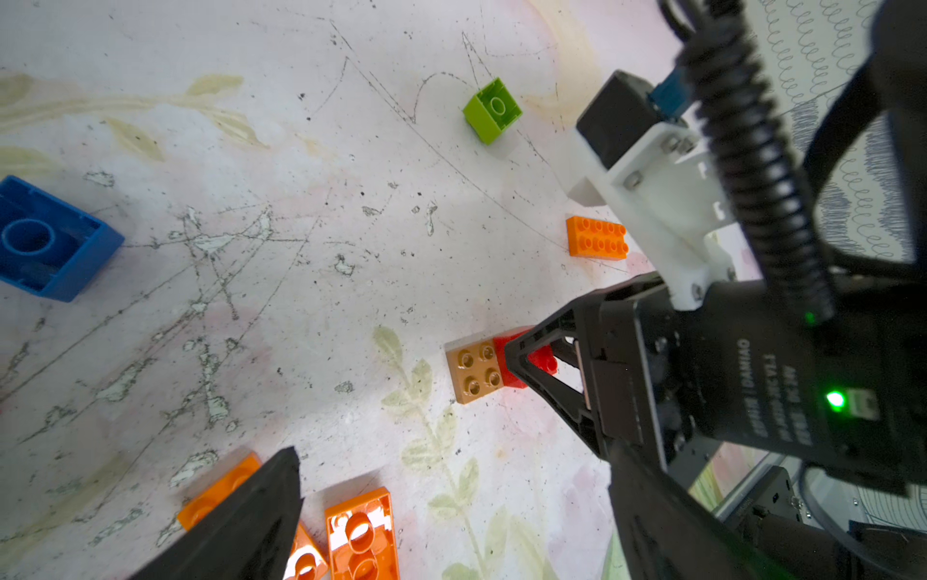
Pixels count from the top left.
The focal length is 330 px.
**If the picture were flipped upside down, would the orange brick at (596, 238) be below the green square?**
No.

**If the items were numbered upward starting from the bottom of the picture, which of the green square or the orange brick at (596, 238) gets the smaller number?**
The orange brick.

